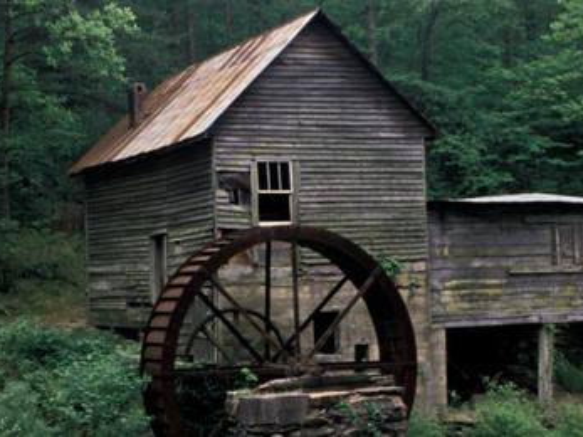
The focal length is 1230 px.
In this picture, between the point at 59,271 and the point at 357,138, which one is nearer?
the point at 357,138

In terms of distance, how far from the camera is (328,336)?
17114 millimetres

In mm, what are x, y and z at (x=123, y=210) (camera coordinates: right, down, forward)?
(-2702, -121, 19665)

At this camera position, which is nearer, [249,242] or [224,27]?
[249,242]

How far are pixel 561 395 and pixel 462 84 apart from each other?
12861mm

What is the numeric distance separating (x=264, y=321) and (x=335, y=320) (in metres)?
1.23

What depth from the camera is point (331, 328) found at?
17132mm

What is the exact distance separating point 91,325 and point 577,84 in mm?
17669

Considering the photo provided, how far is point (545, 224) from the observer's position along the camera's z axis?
19573mm

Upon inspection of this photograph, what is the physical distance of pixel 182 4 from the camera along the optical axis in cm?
3602

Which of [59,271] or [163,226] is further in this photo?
[59,271]

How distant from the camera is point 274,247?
1724cm

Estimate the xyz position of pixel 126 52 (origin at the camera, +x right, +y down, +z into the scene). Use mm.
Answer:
(-4256, -4274, 31606)

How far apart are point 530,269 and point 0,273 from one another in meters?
10.8

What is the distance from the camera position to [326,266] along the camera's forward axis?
58.6 feet

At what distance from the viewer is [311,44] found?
17.5 m

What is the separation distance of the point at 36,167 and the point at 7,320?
672cm

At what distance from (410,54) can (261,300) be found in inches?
741

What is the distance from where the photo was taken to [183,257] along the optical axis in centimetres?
1775

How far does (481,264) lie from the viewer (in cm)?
1905

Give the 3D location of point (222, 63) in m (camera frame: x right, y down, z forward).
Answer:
(-1.10, -2.48, 19.59)

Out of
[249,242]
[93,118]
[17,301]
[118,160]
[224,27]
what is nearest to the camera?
[249,242]

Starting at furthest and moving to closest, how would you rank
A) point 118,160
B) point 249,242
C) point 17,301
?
point 17,301, point 118,160, point 249,242
